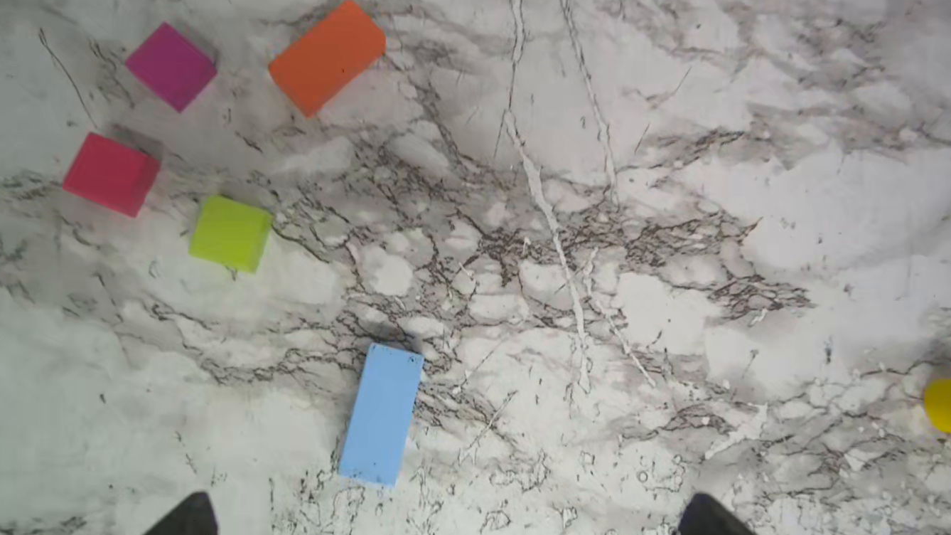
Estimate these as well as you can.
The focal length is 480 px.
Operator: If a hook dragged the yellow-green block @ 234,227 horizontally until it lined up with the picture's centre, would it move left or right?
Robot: right
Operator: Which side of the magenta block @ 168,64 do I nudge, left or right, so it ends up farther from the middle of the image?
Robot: right
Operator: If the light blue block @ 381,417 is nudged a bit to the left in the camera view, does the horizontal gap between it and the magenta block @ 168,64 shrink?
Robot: yes
